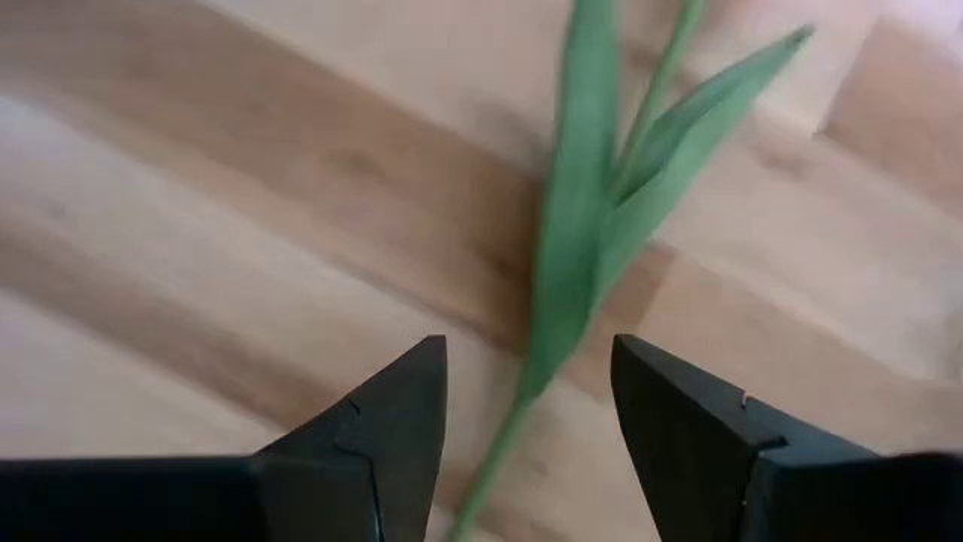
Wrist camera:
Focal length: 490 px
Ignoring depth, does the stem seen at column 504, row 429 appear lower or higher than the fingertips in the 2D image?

lower

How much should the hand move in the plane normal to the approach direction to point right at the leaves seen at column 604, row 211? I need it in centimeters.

right 1.6 and up 2.8

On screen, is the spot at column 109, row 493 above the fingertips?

no

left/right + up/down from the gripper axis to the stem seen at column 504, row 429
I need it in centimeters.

left 0.7 and down 2.6

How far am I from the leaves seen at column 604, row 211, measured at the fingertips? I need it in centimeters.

3.7

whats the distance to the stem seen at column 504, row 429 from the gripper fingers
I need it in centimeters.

2.8

